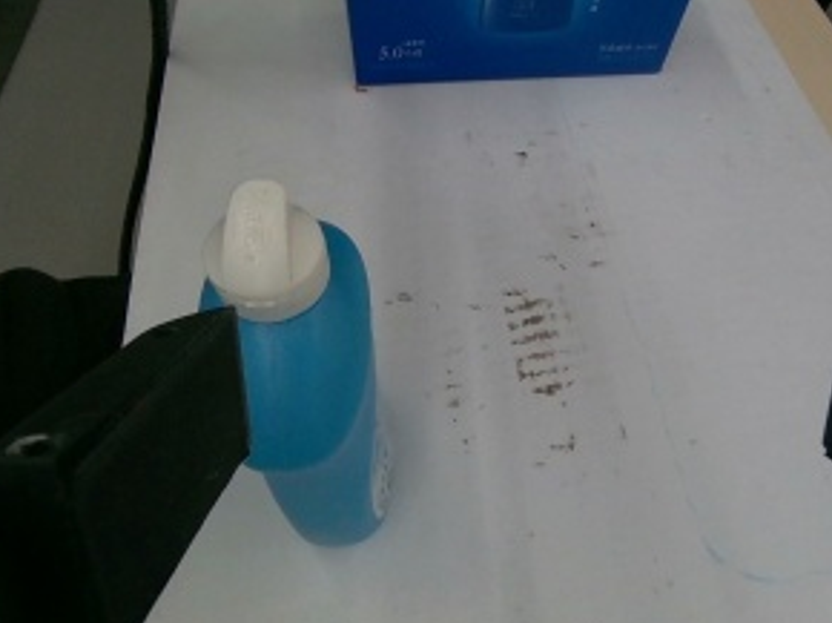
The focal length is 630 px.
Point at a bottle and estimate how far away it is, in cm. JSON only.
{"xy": [302, 383], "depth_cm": 17.8}
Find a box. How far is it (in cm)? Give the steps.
Position in the image: (523, 7)
Endpoints: (351, 18), (681, 18)
Span in the image = 681 - 351 = 330 px
Physical span ≈ 24.1 cm
Depth = focal length × physical span / span in the image = 630 × 24.1 / 330 = 46.0 cm
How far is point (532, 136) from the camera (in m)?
0.460
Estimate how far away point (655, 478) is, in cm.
33.5
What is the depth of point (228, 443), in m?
0.086
